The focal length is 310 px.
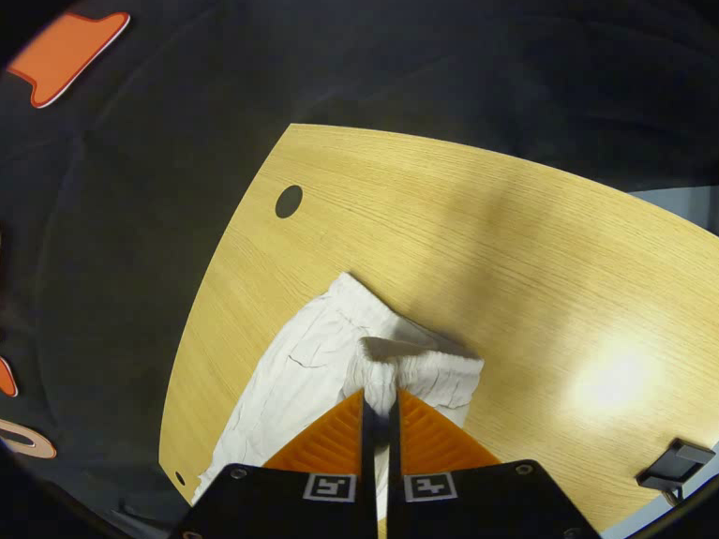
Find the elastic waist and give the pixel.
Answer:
[420,366]

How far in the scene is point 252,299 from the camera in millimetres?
408

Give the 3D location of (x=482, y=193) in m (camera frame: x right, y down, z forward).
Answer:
(0.115, -0.081, 0.257)

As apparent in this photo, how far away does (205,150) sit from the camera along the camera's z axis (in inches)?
14.34

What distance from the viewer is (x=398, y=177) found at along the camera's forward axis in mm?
318

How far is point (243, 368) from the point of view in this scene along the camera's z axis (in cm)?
38.8

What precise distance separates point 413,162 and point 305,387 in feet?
1.013

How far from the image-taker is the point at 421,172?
30.2cm

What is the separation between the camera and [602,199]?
188 millimetres

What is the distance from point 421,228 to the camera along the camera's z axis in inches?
11.24

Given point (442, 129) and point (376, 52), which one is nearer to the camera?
point (376, 52)

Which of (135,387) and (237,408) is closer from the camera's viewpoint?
(237,408)

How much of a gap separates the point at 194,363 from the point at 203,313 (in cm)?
11.1

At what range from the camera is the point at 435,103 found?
498 mm

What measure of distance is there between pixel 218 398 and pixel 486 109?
800 mm

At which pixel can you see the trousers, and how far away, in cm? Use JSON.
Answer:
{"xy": [298, 370], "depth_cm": 31.7}

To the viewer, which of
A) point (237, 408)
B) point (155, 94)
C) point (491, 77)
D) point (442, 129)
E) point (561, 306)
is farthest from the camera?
point (442, 129)

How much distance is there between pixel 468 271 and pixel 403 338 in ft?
0.291

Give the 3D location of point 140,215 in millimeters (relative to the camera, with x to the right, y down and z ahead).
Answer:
(-308, -84, 331)
